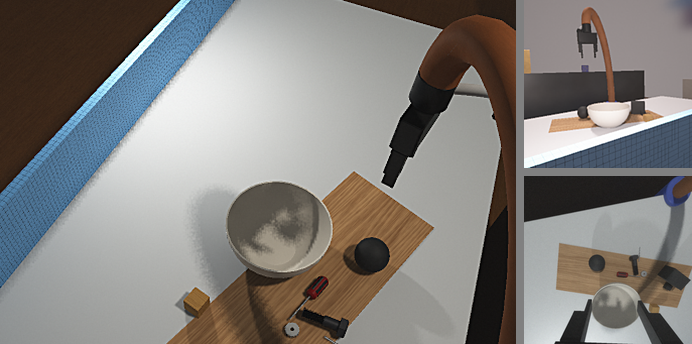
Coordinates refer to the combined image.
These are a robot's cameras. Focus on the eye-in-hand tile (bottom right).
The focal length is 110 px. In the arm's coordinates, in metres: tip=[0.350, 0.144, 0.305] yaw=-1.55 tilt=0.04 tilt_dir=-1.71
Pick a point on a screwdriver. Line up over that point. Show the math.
Screwdriver: at (624, 274)
Where the gripper would land: (606, 264)
Gap right in the picture ≈ 0.072 m
Gap up in the picture ≈ -0.039 m
Picture right, in the arm's axes = (cos(yaw), sin(yaw)) = (cos(-1.55), sin(-1.55)) = (0.021, -1.000)
Picture up, in the arm's axes = (-sin(yaw), cos(yaw)) = (1.000, 0.021)
Move = gap right × picture right + gap up × picture up = 0.072 × (0.021, -1.000) + (-0.039) × (1.000, 0.021) = (-0.037, -0.073) m
Goal = tip + move = (0.350, 0.144) + (-0.037, -0.073) = (0.313, 0.071) m
Length of the move = √((-0.037)² + (-0.073)²) = 0.082 m
Lined up before moving (within 0.02 m)? 0.082 ≥ 0.02, so no
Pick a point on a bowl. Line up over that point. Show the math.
Bowl: at (615, 305)
Where the gripper would land: (606, 264)
Gap right in the picture ≈ 0.047 m
Gap up in the picture ≈ -0.194 m
Picture right, in the arm's axes = (cos(yaw), sin(yaw)) = (cos(-1.55), sin(-1.55)) = (0.021, -1.000)
Picture up, in the arm's axes = (-sin(yaw), cos(yaw)) = (1.000, 0.021)
Move = gap right × picture right + gap up × picture up = 0.047 × (0.021, -1.000) + (-0.194) × (1.000, 0.021) = (-0.193, -0.051) m
Goal = tip + move = (0.350, 0.144) + (-0.193, -0.051) = (0.157, 0.093) m
Length of the move = √((-0.193)² + (-0.051)²) = 0.200 m
Lined up before moving (within 0.02 m)? 0.200 ≥ 0.02, so no
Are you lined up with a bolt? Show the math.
Bolt: at (634, 263)
Where the gripper would land: (606, 264)
Gap right in the picture ≈ 0.114 m
Gap up in the picture ≈ 0.011 m
Picture right, in the arm's axes = (cos(yaw), sin(yaw)) = (cos(-1.55), sin(-1.55)) = (0.021, -1.000)
Picture up, in the arm's axes = (-sin(yaw), cos(yaw)) = (1.000, 0.021)
Move = gap right × picture right + gap up × picture up = 0.114 × (0.021, -1.000) + 0.011 × (1.000, 0.021) = (0.013, -0.114) m
Goal = tip + move = (0.350, 0.144) + (0.013, -0.114) = (0.363, 0.030) m
Length of the move = √(0.013² + (-0.114)²) = 0.115 m
Lined up (within 0.02 m)? 0.115 ≥ 0.02, so no
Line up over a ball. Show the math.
Ball: at (596, 262)
Where the gripper would land: (606, 264)
Gap right in the picture ≈ -0.039 m
Gap up in the picture ≈ 0.018 m
Picture right, in the arm's axes = (cos(yaw), sin(yaw)) = (cos(-1.55), sin(-1.55)) = (0.021, -1.000)
Picture up, in the arm's axes = (-sin(yaw), cos(yaw)) = (1.000, 0.021)
Move = gap right × picture right + gap up × picture up = -0.039 × (0.021, -1.000) + 0.018 × (1.000, 0.021) = (0.017, 0.039) m
Goal = tip + move = (0.350, 0.144) + (0.017, 0.039) = (0.367, 0.183) m
Length of the move = √(0.017² + 0.039²) = 0.043 m
Lined up before moving (within 0.02 m)? 0.043 ≥ 0.02, so no
